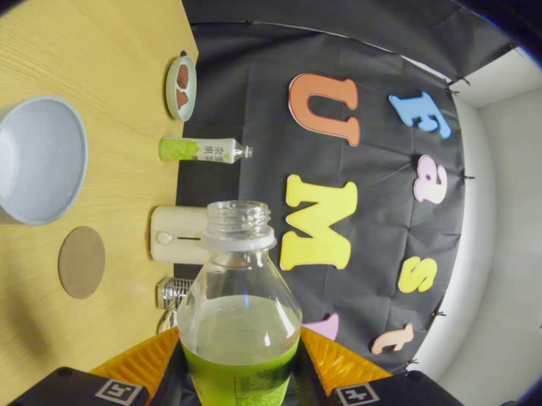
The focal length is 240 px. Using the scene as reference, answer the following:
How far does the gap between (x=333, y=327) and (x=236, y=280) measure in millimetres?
950

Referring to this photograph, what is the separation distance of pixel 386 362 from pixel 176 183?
1393 millimetres

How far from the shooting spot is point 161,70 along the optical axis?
1.459 feet

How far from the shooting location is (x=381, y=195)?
864mm

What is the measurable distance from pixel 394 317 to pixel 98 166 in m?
1.223

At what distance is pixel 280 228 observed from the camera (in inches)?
30.72

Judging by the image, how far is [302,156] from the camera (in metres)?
0.784

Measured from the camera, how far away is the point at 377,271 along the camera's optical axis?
2.846 feet

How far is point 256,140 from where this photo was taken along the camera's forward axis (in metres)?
0.743

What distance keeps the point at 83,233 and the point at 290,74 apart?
0.831 meters

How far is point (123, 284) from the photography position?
1.219ft

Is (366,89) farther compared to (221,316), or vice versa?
(366,89)

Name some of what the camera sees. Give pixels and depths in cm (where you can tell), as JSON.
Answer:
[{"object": "bottle", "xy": [239, 331], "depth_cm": 7.6}, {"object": "empty cup", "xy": [16, 162]}, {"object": "small dish", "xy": [181, 88], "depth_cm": 52.5}, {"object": "tube", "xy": [204, 149], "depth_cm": 48.7}, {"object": "cream box", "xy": [178, 234], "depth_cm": 43.6}, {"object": "round brown coaster", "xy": [81, 262], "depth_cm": 24.7}]

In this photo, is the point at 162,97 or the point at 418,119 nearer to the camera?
the point at 162,97

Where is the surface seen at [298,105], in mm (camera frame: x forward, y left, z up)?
(768, -101, 386)

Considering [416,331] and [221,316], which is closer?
[221,316]

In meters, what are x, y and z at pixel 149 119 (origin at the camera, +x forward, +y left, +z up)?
(0.444, 0.250, 0.214)

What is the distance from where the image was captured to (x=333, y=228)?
827mm
